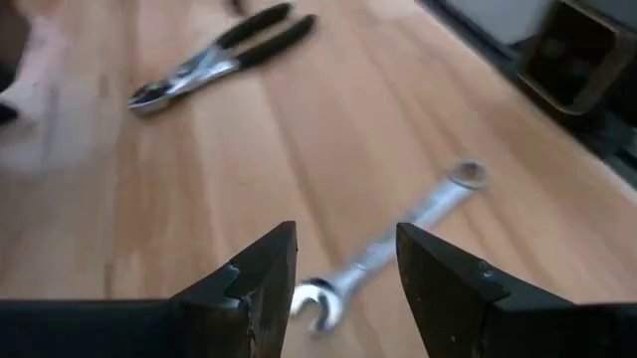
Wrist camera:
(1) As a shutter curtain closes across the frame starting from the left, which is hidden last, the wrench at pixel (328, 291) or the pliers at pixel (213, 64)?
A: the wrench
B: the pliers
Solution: A
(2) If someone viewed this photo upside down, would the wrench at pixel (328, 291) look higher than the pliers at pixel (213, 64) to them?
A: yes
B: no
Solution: A
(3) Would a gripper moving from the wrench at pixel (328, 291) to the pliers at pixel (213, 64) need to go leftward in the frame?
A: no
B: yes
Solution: B
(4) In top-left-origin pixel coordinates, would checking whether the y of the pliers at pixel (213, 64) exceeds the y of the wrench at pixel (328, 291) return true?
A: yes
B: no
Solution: B
